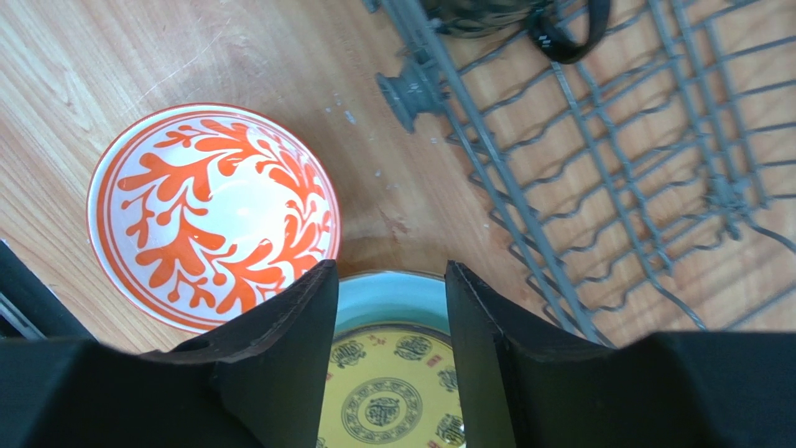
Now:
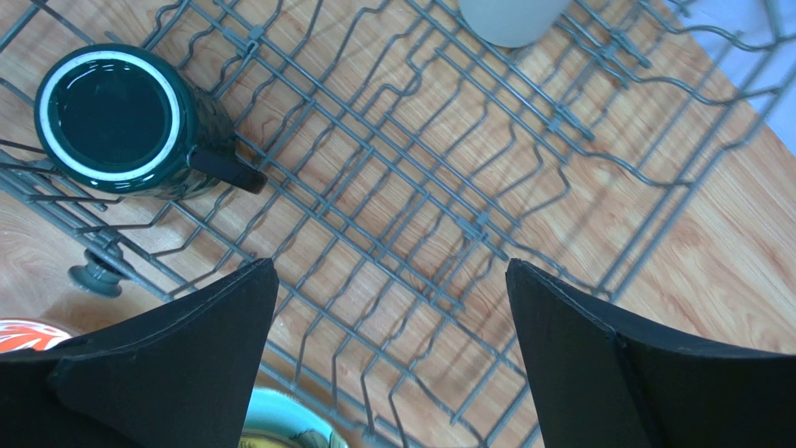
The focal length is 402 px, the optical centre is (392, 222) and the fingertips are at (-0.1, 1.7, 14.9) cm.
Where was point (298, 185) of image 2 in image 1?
[577, 68]
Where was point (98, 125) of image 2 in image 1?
out of view
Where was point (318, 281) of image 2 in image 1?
[542, 192]
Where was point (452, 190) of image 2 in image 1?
[725, 140]
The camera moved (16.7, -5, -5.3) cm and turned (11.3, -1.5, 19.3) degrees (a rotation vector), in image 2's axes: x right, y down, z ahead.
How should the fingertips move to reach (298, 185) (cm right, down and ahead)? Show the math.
In image 1: (577, 68)
Lens distortion: small
With the camera's turn undone = (577, 68) rotated by (-11.3, 1.5, -19.3) degrees = (532, 101)
Parallax in x = 532 - 298 = 234 px
Pixels from centre = 532 - 392 = 140 px
Depth = (focal length * move right - pixels from centre * move ahead) / parallax = (402 * 16.7 - 140 * (-5.3)) / 234 = (6713.4 - (-742)) / 234 = 7455.4 / 234 = 31.9 cm
Right of the camera = (x - centre x) * depth / focal length = (298 - 392) * 31.9 / 402 = -7.5 cm
Down from the camera = (y - centre y) * depth / focal length = (185 - 222) * 31.9 / 402 = -2.9 cm
From the fingertips = (right, down, depth) - fingertips = (-7.5, -2.9, 31.9) - (-0.1, 1.7, 14.9) = (-7.4, -4.6, 17.0) cm
Is that point where the fingertips would close? no
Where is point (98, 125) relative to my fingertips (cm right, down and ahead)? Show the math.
In image 1: out of view, so can't triangulate
Depth by eye ≈ 21.5 cm
Right of the camera ≈ -15.9 cm
Down from the camera ≈ -5.3 cm
From the fingertips = (right, down, depth) - fingertips = (-15.9, -5.3, 21.5) - (-0.1, 1.7, 14.9) = (-15.8, -7.0, 6.6) cm
Is that point where the fingertips would close? no
